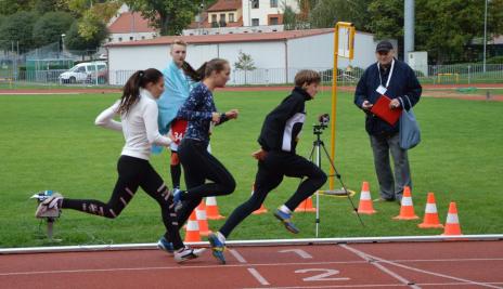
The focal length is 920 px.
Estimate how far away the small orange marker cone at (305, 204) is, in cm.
1210.5
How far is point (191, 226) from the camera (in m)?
10.070
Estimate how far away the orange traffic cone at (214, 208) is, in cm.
1155.5
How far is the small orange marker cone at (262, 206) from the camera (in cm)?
1189.8
